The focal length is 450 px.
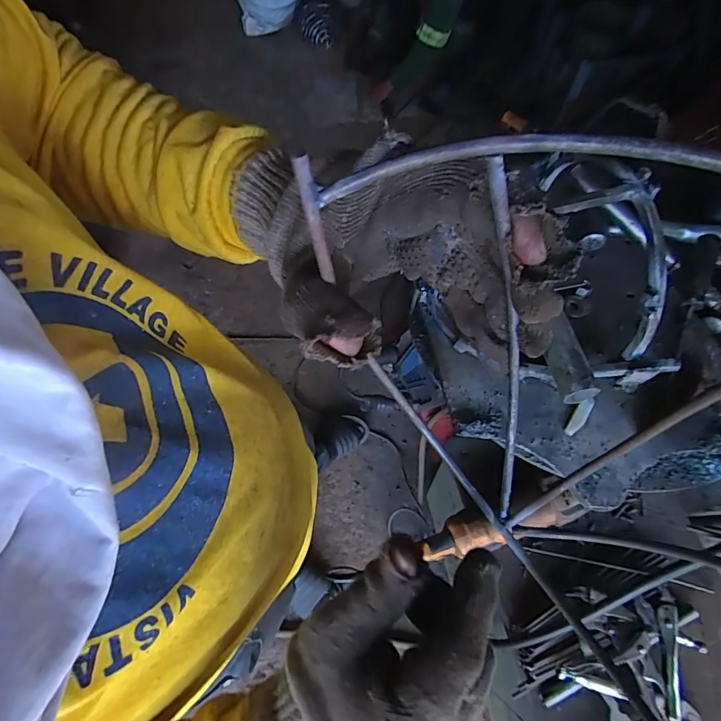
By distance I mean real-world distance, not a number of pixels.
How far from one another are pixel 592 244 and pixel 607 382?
6.53 inches

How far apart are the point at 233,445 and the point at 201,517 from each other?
4.1cm

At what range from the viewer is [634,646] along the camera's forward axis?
0.570 m

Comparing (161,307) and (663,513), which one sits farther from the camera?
(663,513)

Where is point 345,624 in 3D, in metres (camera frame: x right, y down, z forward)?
(-0.007, 0.130, 0.220)

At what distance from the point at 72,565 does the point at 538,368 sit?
0.397 meters

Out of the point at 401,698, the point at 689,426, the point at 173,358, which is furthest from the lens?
the point at 689,426

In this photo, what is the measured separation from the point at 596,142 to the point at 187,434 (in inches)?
8.37

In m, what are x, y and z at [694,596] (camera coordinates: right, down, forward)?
(0.465, 0.329, 0.621)

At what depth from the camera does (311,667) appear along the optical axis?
0.219m

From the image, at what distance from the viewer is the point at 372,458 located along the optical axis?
1.254 metres

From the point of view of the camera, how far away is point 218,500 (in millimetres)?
237

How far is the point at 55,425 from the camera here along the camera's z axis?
0.137 meters

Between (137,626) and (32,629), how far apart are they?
70 millimetres

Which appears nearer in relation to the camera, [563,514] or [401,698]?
[401,698]

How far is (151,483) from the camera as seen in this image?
20.8cm

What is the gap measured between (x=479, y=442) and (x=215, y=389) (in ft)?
1.854

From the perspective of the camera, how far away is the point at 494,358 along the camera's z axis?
0.745 ft

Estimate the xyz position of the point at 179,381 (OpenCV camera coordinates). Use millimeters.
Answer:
(-95, 11, 235)

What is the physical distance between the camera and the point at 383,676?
8.25 inches

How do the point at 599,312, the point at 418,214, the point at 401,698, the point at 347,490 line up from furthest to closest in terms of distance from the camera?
the point at 347,490 > the point at 599,312 > the point at 401,698 > the point at 418,214

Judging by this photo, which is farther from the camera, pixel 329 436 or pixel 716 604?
pixel 329 436

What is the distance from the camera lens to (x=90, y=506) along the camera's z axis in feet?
0.473
